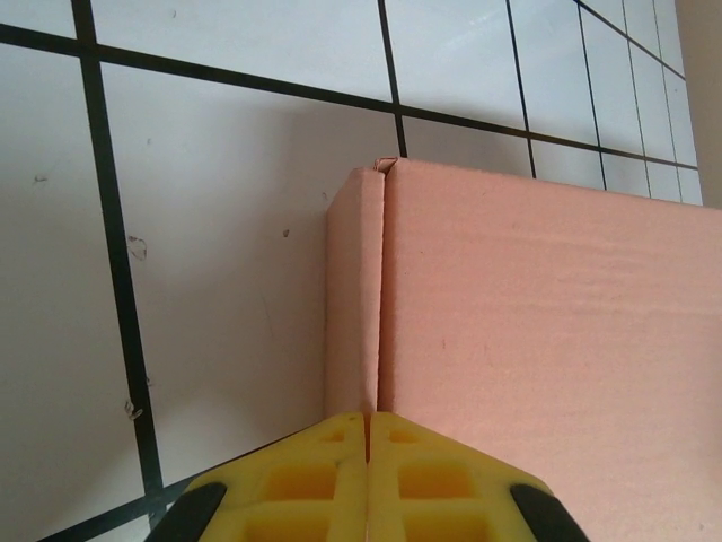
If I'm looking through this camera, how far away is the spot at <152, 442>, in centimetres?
9.9
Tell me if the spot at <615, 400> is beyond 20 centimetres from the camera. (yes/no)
no
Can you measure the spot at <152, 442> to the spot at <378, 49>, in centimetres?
14.4
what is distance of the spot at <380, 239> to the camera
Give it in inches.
4.3
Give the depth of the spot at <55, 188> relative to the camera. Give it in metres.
0.091
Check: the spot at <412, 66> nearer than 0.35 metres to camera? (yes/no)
yes
